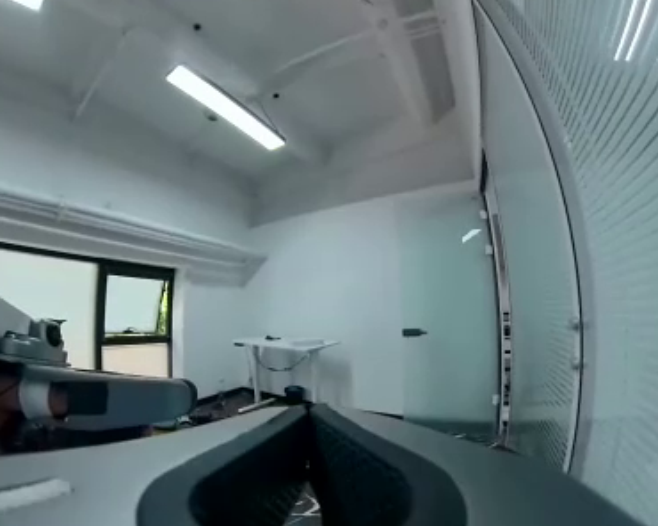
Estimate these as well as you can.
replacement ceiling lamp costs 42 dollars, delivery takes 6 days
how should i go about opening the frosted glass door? hold it by the dark handle and move it gently so the glass doesn't get knocked.
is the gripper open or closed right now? it looks closed, with the two black fingertips touching.
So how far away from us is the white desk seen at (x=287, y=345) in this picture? 2.56 meters
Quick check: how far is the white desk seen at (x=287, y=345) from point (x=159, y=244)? 1.90 meters
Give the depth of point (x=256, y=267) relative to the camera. 3.82 meters
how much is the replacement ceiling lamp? 42 dollars
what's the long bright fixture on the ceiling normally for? lighting up the room
